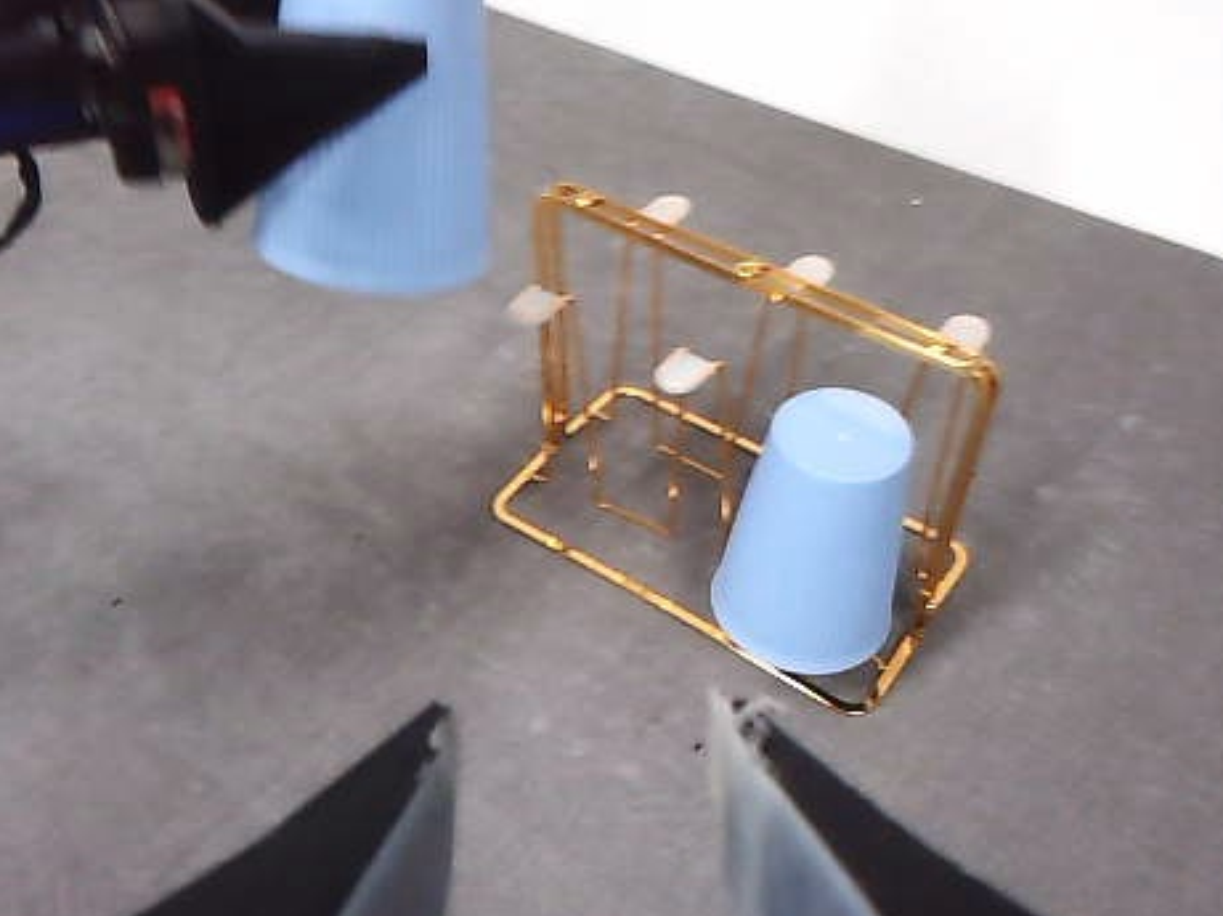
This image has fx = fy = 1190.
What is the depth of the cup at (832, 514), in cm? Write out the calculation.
Actual span ≈ 12.3 cm
Endpoints: (779, 665), (874, 400)
Span in pixels = √((874 − 779)² + (665 − 400)²) = 282 px
Depth = focal length × actual span / span in pixels = 1190 × 12.3 / 282 = 51.9 cm
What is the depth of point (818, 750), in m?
0.542
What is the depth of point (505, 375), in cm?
71.1
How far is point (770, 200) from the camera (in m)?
0.836
